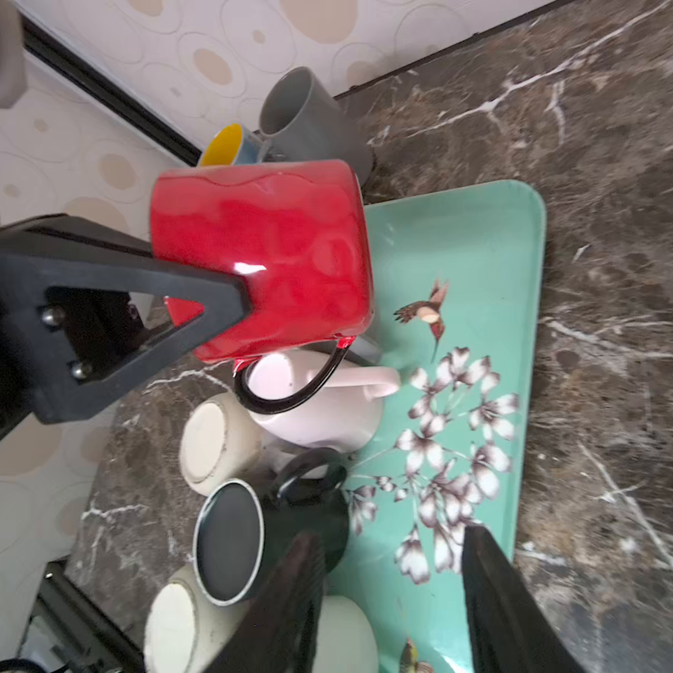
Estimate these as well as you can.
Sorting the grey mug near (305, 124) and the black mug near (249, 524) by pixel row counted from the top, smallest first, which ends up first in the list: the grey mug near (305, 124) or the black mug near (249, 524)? the grey mug
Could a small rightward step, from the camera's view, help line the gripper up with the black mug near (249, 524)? no
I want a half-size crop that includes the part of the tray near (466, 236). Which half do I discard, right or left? left
